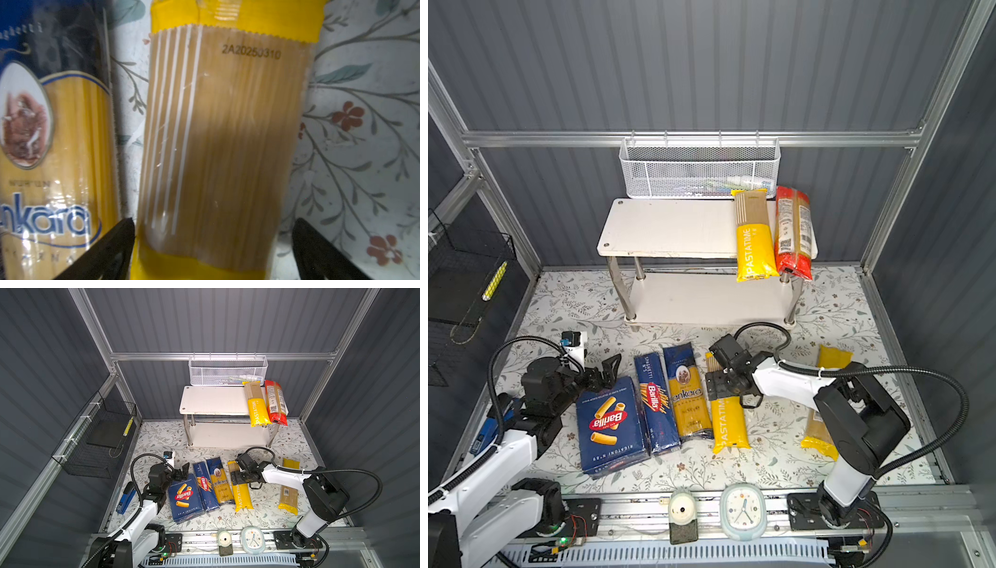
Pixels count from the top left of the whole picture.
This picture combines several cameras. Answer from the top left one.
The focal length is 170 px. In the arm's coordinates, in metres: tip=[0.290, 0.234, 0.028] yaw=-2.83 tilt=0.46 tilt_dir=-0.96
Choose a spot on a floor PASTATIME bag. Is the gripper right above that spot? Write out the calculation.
Floor PASTATIME bag: pixel (221, 138)
Going straight down, the gripper lands at: (211, 228)
Offset right in the image ~ 0.006 m
Offset up in the image ~ 0.047 m
Image right, in the arm's axes = (cos(yaw), sin(yaw)) = (cos(-2.83), sin(-2.83)) = (-0.952, -0.307)
Image up, in the arm's axes = (-sin(yaw), cos(yaw)) = (0.307, -0.952)
Move = offset right * image right + offset up * image up = 0.006 * (-0.952, -0.307) + 0.047 * (0.307, -0.952) = (0.009, -0.047) m
Goal = tip + move = (0.290, 0.234) + (0.009, -0.047) = (0.299, 0.187) m
Distance to move = sqrt(0.009**2 + (-0.047)**2) = 0.048 m
Lined up (within 0.02 m)? 0.048 >= 0.02, so no
